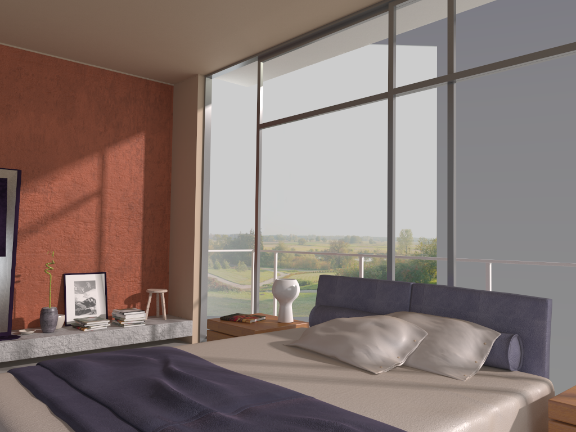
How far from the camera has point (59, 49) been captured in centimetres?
518

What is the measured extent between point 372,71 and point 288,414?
23117 mm

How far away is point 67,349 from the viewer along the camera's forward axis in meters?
4.83

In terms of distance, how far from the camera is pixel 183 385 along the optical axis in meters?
2.12

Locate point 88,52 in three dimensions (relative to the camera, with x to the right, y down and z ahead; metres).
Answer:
(-2.10, -1.72, 5.24)

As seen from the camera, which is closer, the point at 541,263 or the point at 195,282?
the point at 541,263

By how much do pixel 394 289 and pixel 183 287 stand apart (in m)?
3.28

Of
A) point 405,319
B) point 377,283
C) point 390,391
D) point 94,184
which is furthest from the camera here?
point 94,184

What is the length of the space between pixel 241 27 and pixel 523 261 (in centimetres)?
315

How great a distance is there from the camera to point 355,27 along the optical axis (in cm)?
455

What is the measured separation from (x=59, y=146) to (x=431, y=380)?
4603mm

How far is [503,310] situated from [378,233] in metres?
20.4

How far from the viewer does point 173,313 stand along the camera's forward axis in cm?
609

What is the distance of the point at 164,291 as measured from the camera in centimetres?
579

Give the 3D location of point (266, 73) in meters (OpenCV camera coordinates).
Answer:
(-0.25, -1.67, 5.84)

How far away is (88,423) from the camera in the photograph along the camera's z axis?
172 centimetres

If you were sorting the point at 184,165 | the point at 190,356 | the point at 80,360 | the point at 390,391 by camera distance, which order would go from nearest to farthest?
the point at 390,391 → the point at 80,360 → the point at 190,356 → the point at 184,165

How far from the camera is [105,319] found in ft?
17.2

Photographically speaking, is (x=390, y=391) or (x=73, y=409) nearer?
(x=73, y=409)

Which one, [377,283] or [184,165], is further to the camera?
[184,165]

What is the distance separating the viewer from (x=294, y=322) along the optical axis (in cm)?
401

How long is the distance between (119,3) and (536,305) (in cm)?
382

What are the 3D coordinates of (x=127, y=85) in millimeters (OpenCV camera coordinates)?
(-1901, -1548, 5906)
